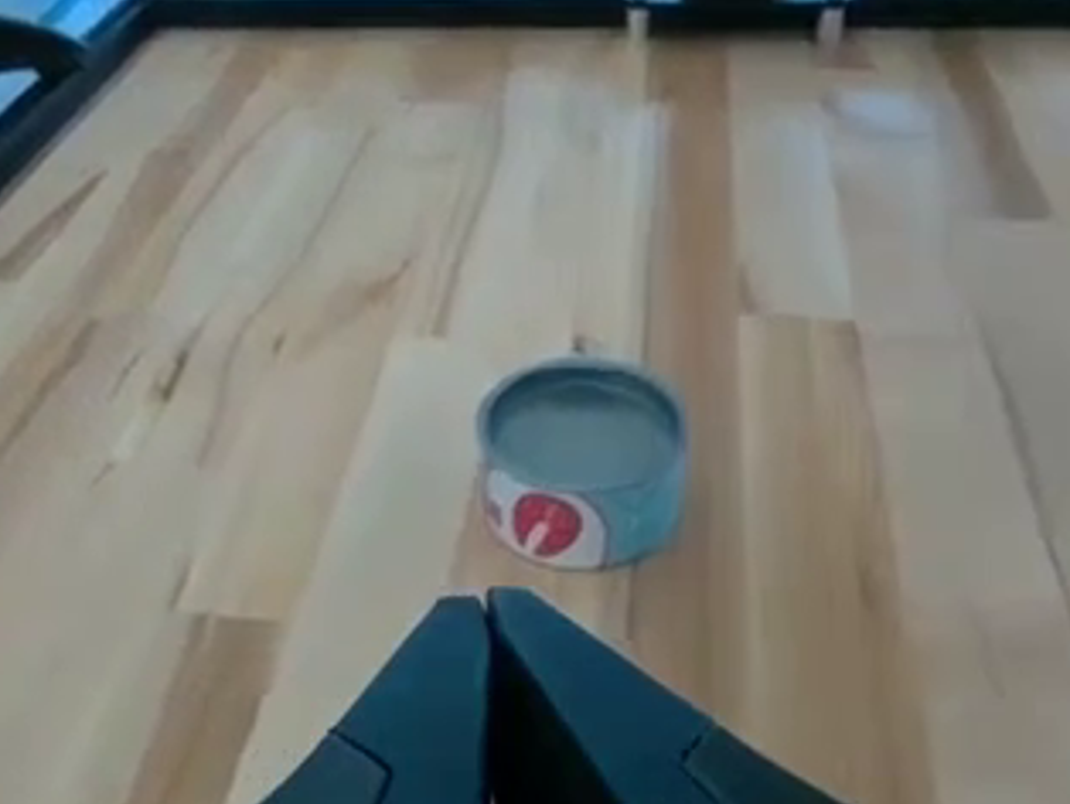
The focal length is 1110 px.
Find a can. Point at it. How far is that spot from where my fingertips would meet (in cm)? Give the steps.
Where the fingertips would meet: pixel (478, 640), depth ~ 11.0 cm
Can: pixel (581, 420), depth ~ 35.1 cm
Ahead = object depth - fingertip depth = 35.1 - 11.0 = 24.1 cm
Right of the fingertips ~ 5.5 cm
Down from the fingertips ~ -2.8 cm
Straight-line distance = sqrt(ahead**2 + right**2 + down**2) = sqrt(24.1**2 + 5.5**2 + (-2.8)**2) = 24.9 cm
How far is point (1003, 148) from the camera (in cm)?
51.2
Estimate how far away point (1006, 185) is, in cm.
48.5
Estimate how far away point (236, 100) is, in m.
0.621
